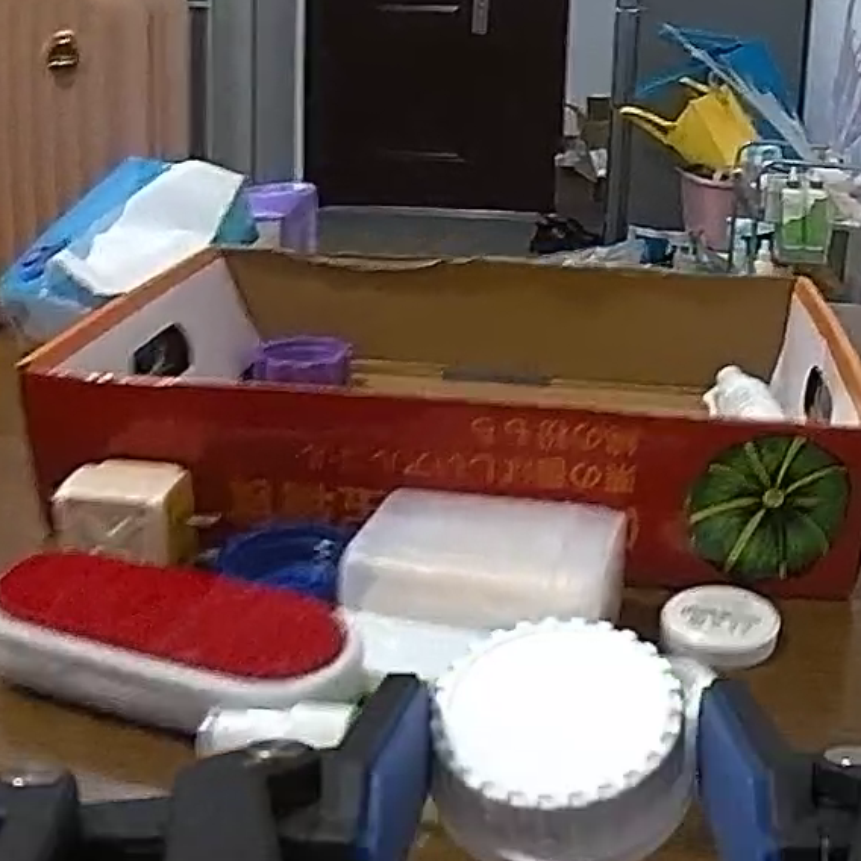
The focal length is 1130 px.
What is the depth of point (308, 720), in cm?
28.8
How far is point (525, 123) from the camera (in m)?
4.953
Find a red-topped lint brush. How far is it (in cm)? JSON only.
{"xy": [162, 632], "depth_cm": 31.7}
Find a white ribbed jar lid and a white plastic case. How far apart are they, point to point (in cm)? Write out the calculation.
White ribbed jar lid: pixel (560, 738), depth: about 12.9 cm
White plastic case: pixel (484, 554), depth: about 35.9 cm
Gap in the image plane: about 2.6 cm
Depth gap = 35.9 - 12.9 = 23.0 cm
Total distance = sqrt(gap in the image plane^2 + depth gap^2) = sqrt(2.6^2 + 23.0^2) = 23.1 cm
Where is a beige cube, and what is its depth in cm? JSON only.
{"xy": [120, 508], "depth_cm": 37.7}
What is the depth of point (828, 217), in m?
2.144
